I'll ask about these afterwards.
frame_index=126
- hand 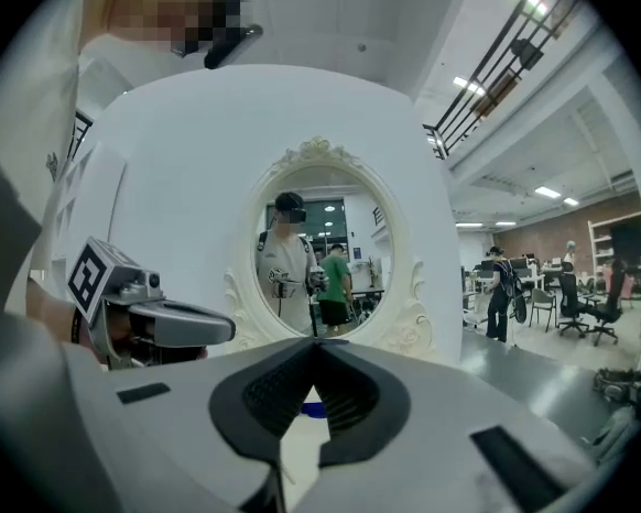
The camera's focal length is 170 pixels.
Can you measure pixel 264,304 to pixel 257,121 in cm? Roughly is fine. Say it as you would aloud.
Seventy-four centimetres.

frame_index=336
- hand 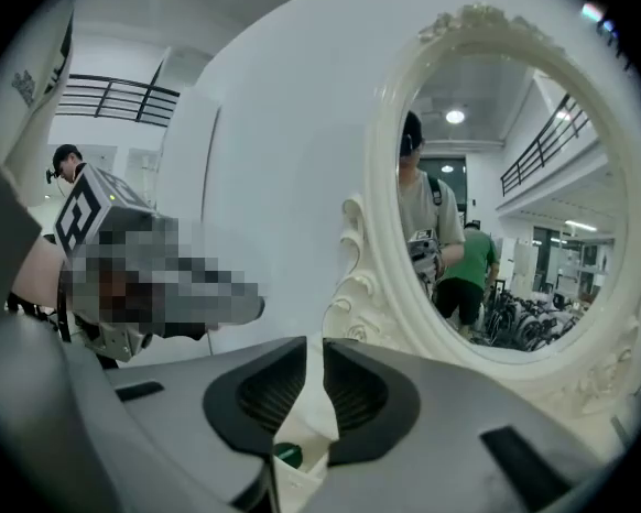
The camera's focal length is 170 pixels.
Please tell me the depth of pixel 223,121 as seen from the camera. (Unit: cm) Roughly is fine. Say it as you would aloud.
Sixty-six centimetres.

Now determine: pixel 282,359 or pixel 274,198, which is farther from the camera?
Pixel 274,198.

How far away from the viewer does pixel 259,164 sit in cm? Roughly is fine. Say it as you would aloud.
Forty-eight centimetres.

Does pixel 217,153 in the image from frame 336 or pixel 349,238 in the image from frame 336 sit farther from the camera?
Pixel 217,153 in the image from frame 336.

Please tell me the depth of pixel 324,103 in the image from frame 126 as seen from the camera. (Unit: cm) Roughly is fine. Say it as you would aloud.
Fifty-seven centimetres.

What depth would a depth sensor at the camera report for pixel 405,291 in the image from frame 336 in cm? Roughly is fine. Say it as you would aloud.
Twenty-two centimetres.

